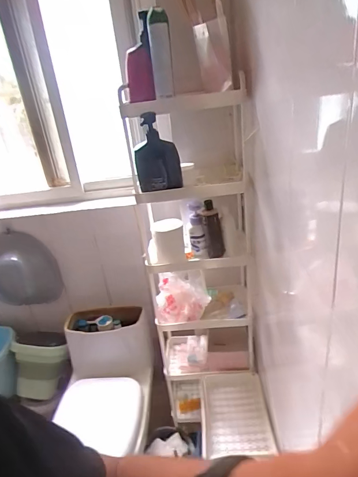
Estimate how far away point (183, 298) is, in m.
1.102
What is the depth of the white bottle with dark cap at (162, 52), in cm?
91.1
